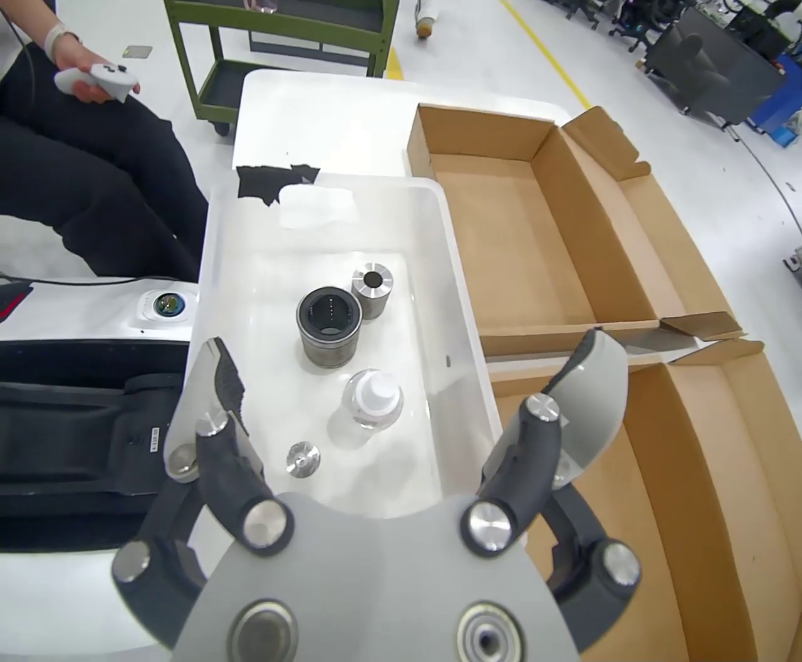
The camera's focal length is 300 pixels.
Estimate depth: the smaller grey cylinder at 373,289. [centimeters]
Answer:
Roughly 27.5 cm.
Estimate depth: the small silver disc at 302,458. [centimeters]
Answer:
Roughly 21.4 cm.
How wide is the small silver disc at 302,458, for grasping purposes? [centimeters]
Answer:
Just about 2.4 cm.
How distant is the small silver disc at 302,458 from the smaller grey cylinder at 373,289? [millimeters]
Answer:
About 148 mm.
